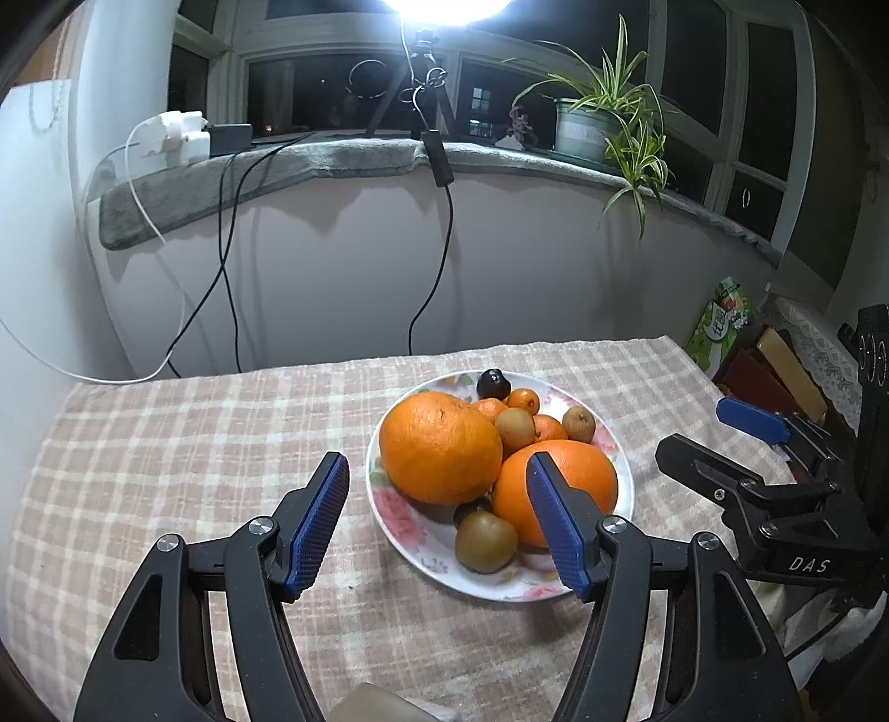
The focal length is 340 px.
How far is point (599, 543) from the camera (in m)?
0.071
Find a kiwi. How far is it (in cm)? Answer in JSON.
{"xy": [578, 422], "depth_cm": 22.4}
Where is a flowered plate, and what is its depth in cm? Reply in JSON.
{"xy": [421, 532], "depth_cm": 17.7}
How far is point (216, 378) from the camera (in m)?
0.278
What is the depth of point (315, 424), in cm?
25.8
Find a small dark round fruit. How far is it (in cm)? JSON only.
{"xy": [492, 384], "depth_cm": 25.1}
